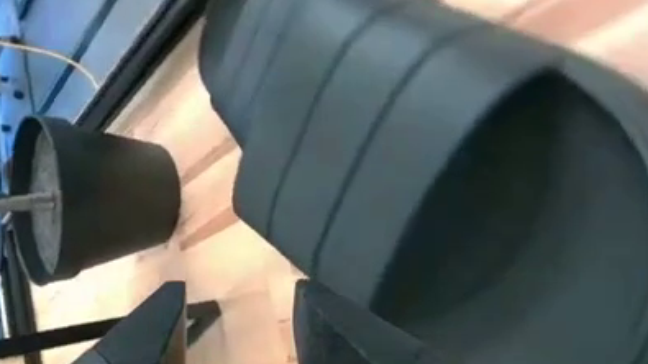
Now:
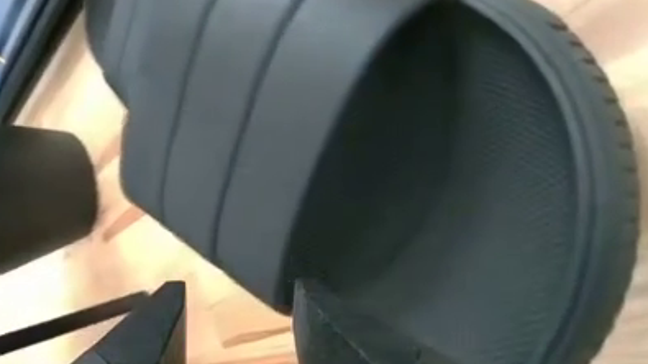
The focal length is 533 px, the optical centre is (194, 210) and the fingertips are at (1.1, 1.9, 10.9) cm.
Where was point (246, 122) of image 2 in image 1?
[357, 165]
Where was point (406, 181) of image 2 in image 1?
[494, 227]
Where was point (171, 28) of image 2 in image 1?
[298, 79]
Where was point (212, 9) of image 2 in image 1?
[337, 65]
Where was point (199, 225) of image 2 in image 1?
[303, 249]
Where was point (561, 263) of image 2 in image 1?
[639, 308]
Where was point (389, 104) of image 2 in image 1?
[487, 157]
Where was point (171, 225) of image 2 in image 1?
[278, 247]
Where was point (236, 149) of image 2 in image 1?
[346, 186]
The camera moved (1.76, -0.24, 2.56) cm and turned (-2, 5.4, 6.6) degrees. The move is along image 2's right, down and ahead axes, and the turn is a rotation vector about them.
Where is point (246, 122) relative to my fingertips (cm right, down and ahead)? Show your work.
Same point in image 1: (357, 165)
Lens distortion: small
Without the rotation = (357, 165) rotated by (2, -5.4, -6.6) degrees = (297, 132)
Parallax in x = 297 - 246 = 51 px
Pixels from centre = 297 - 194 = 103 px
Depth = (focal length * move right - pixels from centre * move ahead) / parallax = (533 * 1.76 - 103 * 2.56) / 51 = (938.08 - 263.68) / 51 = 674.4 / 51 = 13.2 cm
Right of the camera = (x - centre x) * depth / focal length = (246 - 194) * 13.2 / 533 = 1.3 cm
Down from the camera = (y - centre y) * depth / focal length = (122 - 210) * 13.2 / 533 = -2.2 cm
From the fingertips = (right, down, depth) - fingertips = (1.3, -2.2, 13.2) - (1.1, 1.9, 10.9) = (0.2, -4.1, 2.3) cm
Is that point where the fingertips would close? no
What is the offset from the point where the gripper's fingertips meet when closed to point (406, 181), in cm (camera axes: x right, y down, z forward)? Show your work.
Same point in image 1: (494, 227)
Lens distortion: small, but the shift is too small to rely on once the turn is undone
Depth ≈ 13.7 cm
Right of the camera = (x - centre x) * depth / focal length = (406 - 194) * 13.7 / 533 = 5.4 cm
Down from the camera = (y - centre y) * depth / focal length = (181 - 210) * 13.7 / 533 = -0.7 cm
From the fingertips = (right, down, depth) - fingertips = (5.4, -0.7, 13.7) - (1.1, 1.9, 10.9) = (4.3, -2.6, 2.8) cm
Is that point where the fingertips would close? no
